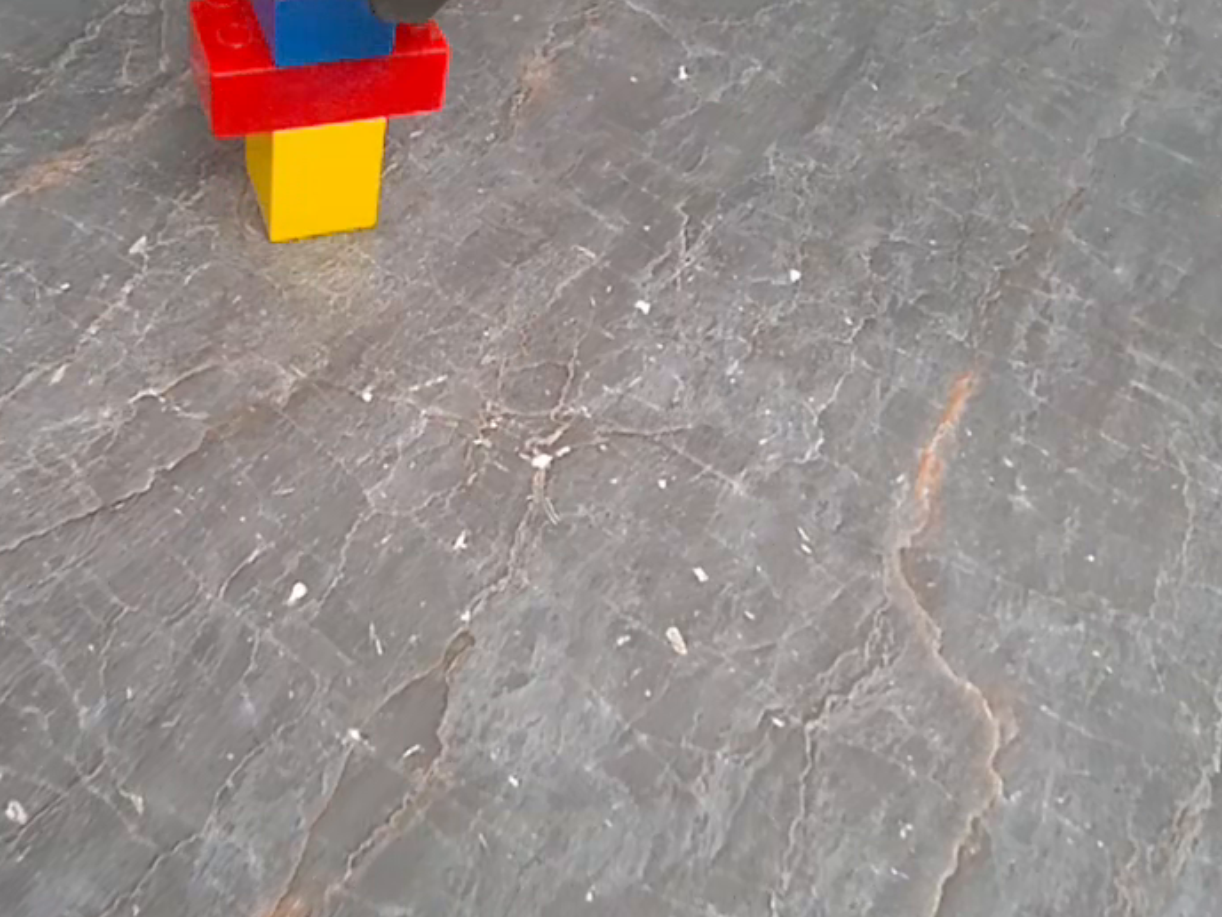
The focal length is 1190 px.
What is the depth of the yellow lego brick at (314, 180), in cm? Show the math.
Actual size: about 3.6 cm
Edge pixels: (253, 189), (381, 172)
Size in pixels = sqrt((381 - 253)^2 + (189 - 172)^2) = 129 px
Distance = focal length * actual size / size in pixels = 1190 * 3.6 / 129 = 33.2 cm
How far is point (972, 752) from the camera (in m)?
0.265
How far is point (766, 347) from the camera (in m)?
0.338
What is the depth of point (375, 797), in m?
0.243
